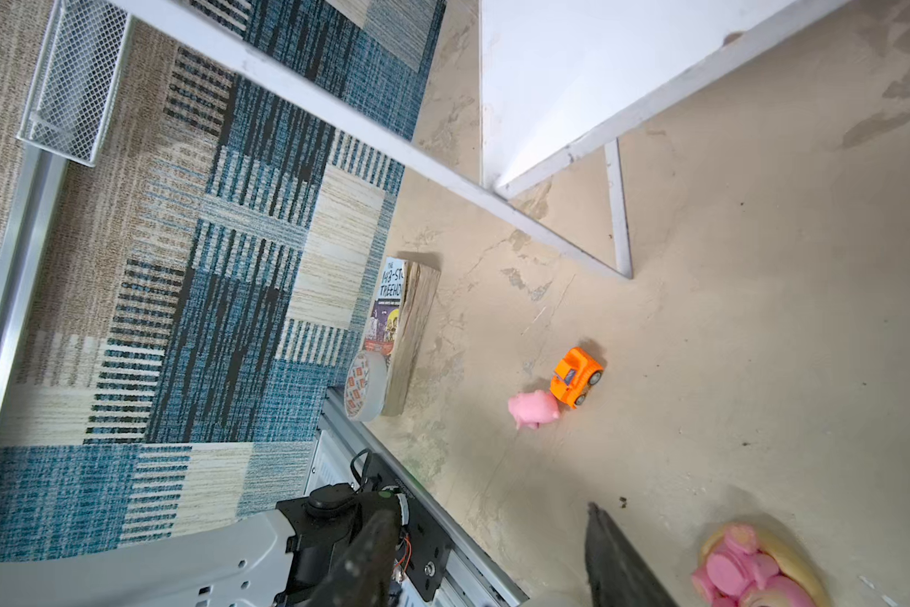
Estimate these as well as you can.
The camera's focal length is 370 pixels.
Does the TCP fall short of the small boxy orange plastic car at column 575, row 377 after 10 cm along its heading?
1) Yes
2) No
1) Yes
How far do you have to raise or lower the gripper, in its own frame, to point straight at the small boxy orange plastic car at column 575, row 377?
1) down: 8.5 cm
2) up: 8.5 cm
1) down: 8.5 cm
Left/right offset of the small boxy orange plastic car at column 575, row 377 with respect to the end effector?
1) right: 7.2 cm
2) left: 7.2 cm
1) right: 7.2 cm
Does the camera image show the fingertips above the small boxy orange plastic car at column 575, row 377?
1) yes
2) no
2) no
